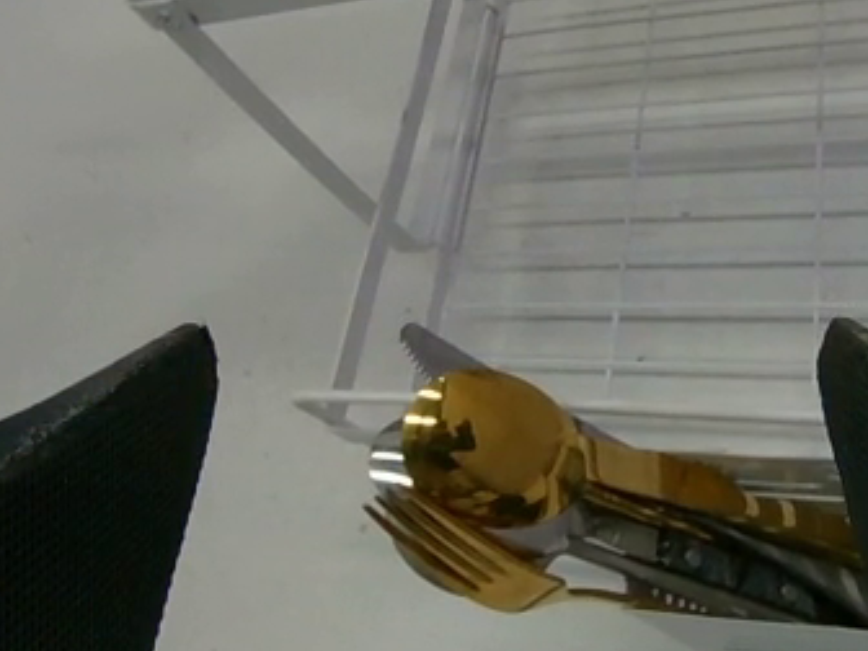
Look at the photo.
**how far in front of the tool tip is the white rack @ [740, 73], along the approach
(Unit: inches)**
The white rack @ [740, 73]: 12.2 inches.

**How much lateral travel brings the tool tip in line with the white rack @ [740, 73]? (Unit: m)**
It comes to 0.112 metres to the right.

